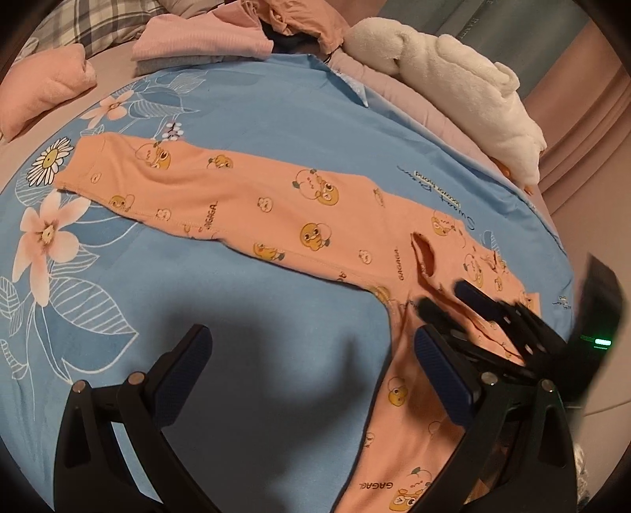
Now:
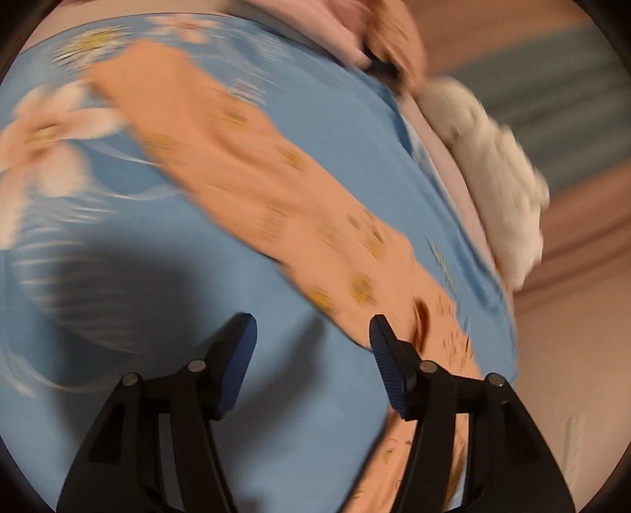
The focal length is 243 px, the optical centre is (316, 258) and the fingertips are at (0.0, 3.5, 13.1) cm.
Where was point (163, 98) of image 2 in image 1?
[109, 172]
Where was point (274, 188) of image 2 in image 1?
[204, 190]
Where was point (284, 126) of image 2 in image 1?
[214, 140]
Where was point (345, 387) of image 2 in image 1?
[321, 326]
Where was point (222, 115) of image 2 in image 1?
[155, 160]
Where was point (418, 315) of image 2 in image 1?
[418, 247]
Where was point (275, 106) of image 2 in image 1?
[202, 128]
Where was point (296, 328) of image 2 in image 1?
[252, 283]
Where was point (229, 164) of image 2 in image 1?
[166, 191]
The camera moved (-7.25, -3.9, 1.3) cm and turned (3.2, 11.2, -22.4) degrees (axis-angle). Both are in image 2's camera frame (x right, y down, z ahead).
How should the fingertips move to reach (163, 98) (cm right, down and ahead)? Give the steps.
In image 1: (109, 172)
Lens distortion: too large to triangulate
Depth by eye ≈ 10.9 cm
Right of the camera ≈ -10.0 cm
Down from the camera ≈ -10.5 cm
From the fingertips = (right, down, depth) - fingertips = (-10.0, -10.5, 10.9) - (0.0, 3.5, 13.1) = (-10.0, -14.0, -2.2) cm
Between the fingers? no
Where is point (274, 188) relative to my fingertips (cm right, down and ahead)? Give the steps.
In image 1: (204, 190)
Lens distortion: too large to triangulate
Depth by eye ≈ 15.8 cm
Right of the camera ≈ -2.8 cm
Down from the camera ≈ -4.7 cm
From the fingertips = (right, down, depth) - fingertips = (-2.8, -4.7, 15.8) - (0.0, 3.5, 13.1) = (-2.8, -8.2, 2.7) cm
Between the fingers? no
